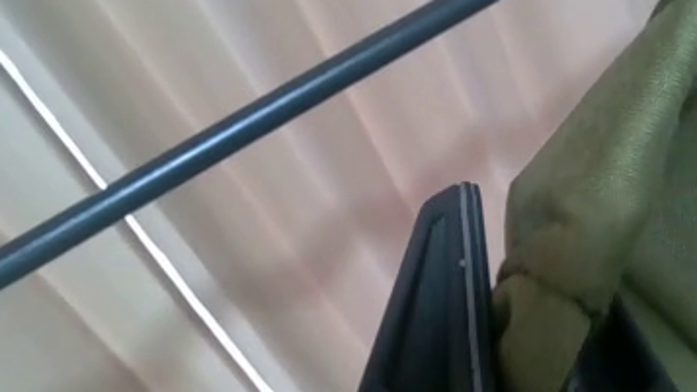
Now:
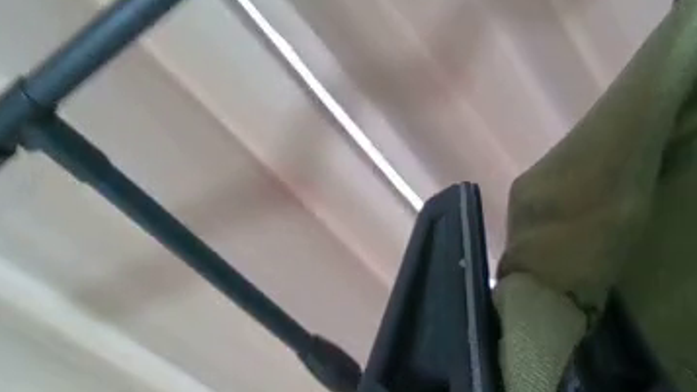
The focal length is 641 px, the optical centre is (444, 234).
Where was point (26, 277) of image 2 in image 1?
out of view
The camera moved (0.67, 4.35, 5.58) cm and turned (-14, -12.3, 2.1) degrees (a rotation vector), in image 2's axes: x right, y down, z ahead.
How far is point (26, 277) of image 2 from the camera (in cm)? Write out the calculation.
Match in image 1: out of view, so can't triangulate
Depth by eye ≈ 66.2 cm
